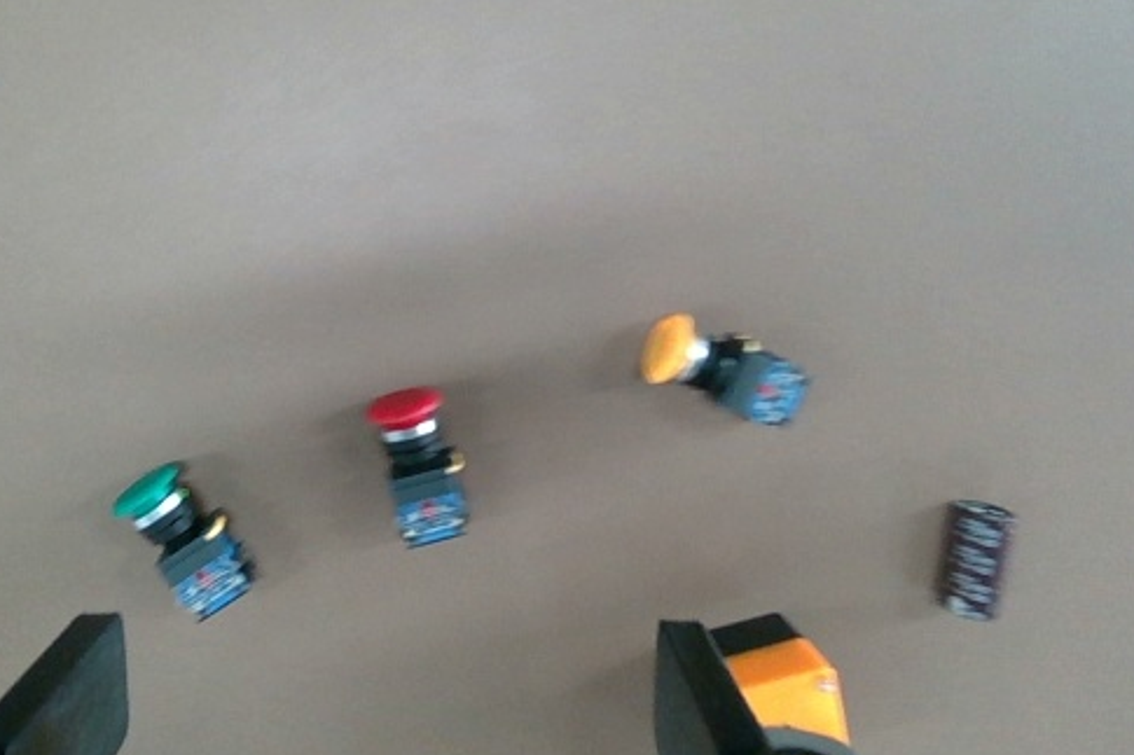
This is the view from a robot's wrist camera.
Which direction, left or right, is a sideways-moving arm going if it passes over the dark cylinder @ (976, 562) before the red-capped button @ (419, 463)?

Left.

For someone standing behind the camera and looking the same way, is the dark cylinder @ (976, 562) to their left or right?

Right.

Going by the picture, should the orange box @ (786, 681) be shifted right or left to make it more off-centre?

Right.

